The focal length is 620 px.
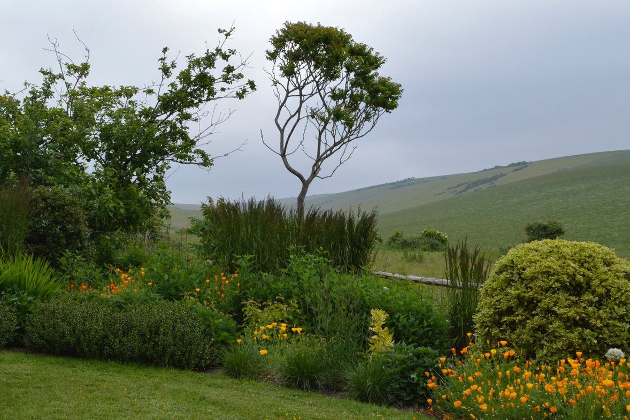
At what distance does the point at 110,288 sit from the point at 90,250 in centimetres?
283

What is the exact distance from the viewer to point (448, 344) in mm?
6511

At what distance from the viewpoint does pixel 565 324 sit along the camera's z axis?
5.76 meters

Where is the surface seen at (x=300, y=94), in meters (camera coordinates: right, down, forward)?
(-0.48, -3.93, 21.42)

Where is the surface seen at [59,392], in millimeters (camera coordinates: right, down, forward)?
(-2067, 1474, 5000)

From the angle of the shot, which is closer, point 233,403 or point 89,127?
point 233,403

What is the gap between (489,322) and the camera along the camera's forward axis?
20.1 feet

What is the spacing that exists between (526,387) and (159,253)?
5.68m

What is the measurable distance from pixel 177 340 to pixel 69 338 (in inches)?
43.3

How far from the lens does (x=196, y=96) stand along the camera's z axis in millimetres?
17983

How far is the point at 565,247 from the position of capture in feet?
20.7

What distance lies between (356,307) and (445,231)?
45562 millimetres

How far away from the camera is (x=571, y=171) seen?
74.4 metres

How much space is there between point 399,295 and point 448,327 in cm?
62

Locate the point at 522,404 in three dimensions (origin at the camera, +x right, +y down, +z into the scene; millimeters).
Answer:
(1560, 1462, 4650)

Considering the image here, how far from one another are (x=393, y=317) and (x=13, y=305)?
13.7 feet

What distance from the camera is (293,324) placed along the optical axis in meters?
6.89

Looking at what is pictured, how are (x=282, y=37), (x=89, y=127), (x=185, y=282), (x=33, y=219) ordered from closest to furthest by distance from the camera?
(x=185, y=282)
(x=33, y=219)
(x=89, y=127)
(x=282, y=37)

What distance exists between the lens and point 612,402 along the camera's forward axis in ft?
14.5

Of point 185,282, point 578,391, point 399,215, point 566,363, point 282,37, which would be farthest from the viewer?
point 399,215

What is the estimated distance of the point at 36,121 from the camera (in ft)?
45.8

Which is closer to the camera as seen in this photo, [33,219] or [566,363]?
[566,363]
